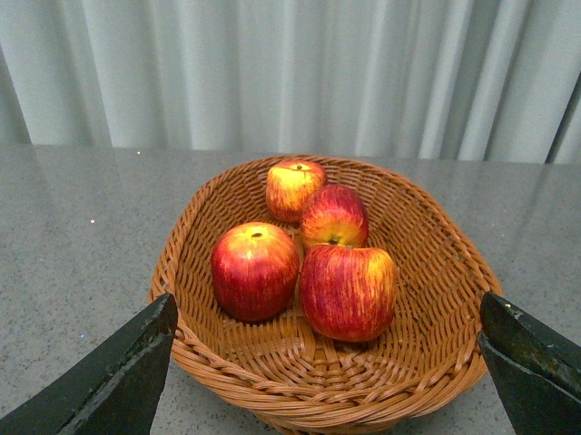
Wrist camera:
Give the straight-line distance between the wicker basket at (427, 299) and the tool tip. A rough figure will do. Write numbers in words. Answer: Twenty-two centimetres
